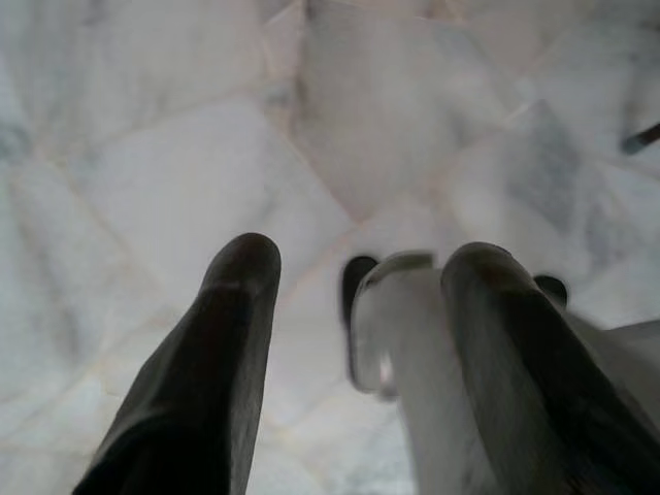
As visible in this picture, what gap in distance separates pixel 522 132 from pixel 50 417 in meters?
0.832

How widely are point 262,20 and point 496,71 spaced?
35.4cm

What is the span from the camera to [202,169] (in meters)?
0.615

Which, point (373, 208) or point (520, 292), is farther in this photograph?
point (373, 208)

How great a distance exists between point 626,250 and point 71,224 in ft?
2.730

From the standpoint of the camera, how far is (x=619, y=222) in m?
0.616

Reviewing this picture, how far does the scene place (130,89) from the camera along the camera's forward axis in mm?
613

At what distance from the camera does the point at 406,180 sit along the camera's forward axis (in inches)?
24.24

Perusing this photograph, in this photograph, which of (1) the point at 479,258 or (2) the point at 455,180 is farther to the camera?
(2) the point at 455,180

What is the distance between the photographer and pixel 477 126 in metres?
0.613

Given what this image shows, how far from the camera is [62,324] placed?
0.625 metres

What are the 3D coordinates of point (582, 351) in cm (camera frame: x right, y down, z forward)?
(3.9, 1.6, 6.4)

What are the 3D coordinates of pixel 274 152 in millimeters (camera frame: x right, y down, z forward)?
(-85, -139, 614)

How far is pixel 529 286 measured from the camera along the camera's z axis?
0.081 m

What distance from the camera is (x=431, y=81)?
2.004 ft

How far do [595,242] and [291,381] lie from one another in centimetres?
50.1

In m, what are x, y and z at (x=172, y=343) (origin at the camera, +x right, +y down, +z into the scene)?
(-0.025, 0.015, 0.064)

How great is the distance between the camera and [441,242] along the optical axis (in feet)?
2.030

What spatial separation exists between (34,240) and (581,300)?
82.7 cm

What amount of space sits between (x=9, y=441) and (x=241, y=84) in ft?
2.125
